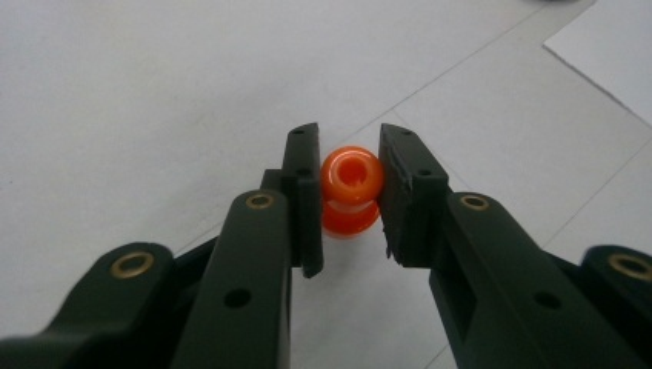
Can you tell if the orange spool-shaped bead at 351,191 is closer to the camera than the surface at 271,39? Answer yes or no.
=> Yes
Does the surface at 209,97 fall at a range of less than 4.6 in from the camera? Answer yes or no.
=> No
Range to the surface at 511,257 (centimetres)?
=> Around 6.2 cm
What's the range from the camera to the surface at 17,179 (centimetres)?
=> Around 13.6 cm
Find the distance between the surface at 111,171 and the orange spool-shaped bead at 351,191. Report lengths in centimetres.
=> Around 10.5 cm
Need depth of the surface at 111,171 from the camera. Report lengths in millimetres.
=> Around 139 mm
